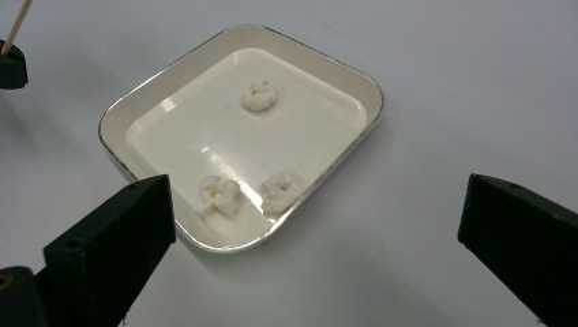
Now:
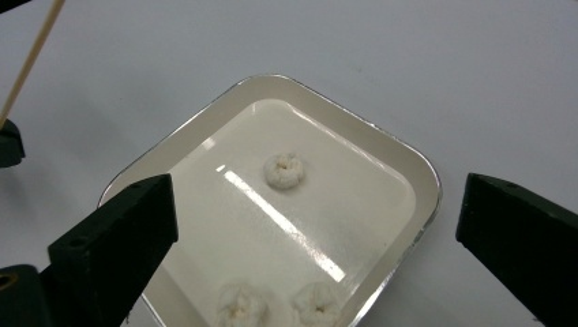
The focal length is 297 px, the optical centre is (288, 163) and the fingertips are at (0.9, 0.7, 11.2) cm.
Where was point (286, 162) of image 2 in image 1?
[260, 89]
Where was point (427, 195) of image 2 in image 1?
[373, 107]
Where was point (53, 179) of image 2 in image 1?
[53, 116]
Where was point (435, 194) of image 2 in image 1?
[379, 104]
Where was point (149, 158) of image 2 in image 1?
[139, 92]
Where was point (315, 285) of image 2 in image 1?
[281, 173]
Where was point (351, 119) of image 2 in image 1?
[314, 56]
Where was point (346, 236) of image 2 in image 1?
[308, 142]
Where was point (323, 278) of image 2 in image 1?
[288, 168]
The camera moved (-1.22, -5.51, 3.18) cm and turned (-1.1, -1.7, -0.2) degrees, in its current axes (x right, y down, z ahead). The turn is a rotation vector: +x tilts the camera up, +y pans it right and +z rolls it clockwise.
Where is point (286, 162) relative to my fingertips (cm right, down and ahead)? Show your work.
In image 1: (260, 89)
Lens distortion: small
Without the rotation = (260, 89) rotated by (1.1, 1.7, 0.2) degrees = (269, 83)
Disparity in y = 83 - 162 = -79 px
Pixels from centre = 83 - 163 = -80 px
Depth = (focal length · move down - pixels from centre · move ahead) / disparity = (297 · (-5.51) - (-80) · 3.18) / (-79) = (-1636.47 - (-254.4)) / (-79) = -1382.07 / (-79) = 17.5 cm
Right of the camera = (x - centre x) · depth / focal length = (286 - 288) · 17.5 / 297 = -0.1 cm
Down from the camera = (y - centre y) · depth / focal length = (162 - 163) · 17.5 / 297 = -0.1 cm
Offset = (right, down, depth) - fingertips = (-0.1, -0.1, 17.5) - (0.9, 0.7, 11.2) = (-1.0, -0.8, 6.3) cm
Between the fingers? no
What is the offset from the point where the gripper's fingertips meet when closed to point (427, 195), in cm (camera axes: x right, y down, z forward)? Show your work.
In image 1: (373, 107)
Lens distortion: small
Without the rotation = (373, 107) rotated by (1.1, 1.7, 0.2) degrees = (383, 101)
Disparity in y = 101 - 195 = -94 px
Pixels from centre = 101 - 163 = -62 px
Depth = (focal length · move down - pixels from centre · move ahead) / disparity = (297 · (-5.51) - (-62) · 3.18) / (-94) = (-1636.47 - (-197.16)) / (-94) = -1439.31 / (-94) = 15.3 cm
Right of the camera = (x - centre x) · depth / focal length = (427 - 288) · 15.3 / 297 = 7.2 cm
Down from the camera = (y - centre y) · depth / focal length = (195 - 163) · 15.3 / 297 = 1.6 cm
Offset = (right, down, depth) - fingertips = (7.2, 1.6, 15.3) - (0.9, 0.7, 11.2) = (6.3, 0.9, 4.1) cm
Between the fingers? no
